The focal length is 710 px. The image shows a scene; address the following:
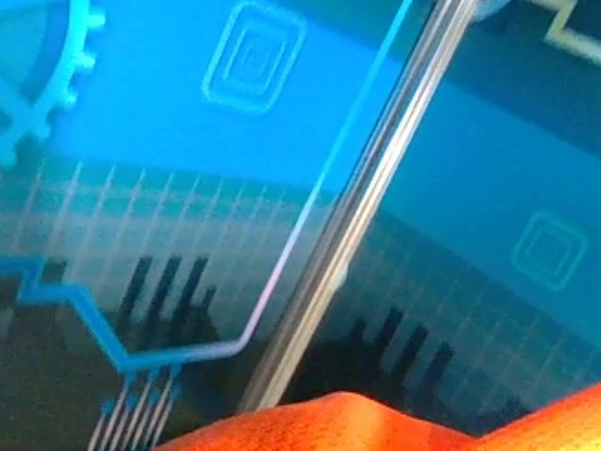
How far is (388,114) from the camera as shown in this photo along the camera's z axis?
939 millimetres

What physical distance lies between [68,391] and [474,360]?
487mm

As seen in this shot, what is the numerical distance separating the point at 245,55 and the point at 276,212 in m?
0.237

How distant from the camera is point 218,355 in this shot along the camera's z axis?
97.1 centimetres

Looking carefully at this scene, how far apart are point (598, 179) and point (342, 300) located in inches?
15.26

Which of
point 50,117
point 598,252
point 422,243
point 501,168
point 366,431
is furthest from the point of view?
point 422,243

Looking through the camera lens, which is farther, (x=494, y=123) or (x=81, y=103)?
(x=494, y=123)

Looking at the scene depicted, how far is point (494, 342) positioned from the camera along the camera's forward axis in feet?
2.886

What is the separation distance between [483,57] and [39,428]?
68.7 cm

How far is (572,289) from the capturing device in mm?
821

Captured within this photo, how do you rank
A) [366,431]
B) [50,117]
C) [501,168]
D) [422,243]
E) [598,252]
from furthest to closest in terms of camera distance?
[422,243], [501,168], [598,252], [50,117], [366,431]

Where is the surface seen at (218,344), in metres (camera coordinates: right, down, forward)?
(-0.109, 0.159, 0.958)

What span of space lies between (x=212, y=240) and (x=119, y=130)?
21.6 cm

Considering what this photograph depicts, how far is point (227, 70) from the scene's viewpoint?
719 millimetres

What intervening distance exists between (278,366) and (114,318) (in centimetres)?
32.5

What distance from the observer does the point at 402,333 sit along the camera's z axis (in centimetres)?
95.8

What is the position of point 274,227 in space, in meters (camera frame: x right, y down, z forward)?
(-0.032, 0.002, 0.913)

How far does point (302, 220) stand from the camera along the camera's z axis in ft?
3.100

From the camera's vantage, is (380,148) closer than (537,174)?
No

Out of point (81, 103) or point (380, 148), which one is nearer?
point (81, 103)

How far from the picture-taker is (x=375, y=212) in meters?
0.986

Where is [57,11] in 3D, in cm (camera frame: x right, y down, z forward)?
(-19.1, -16.8, 56.0)

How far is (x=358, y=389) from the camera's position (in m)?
0.999
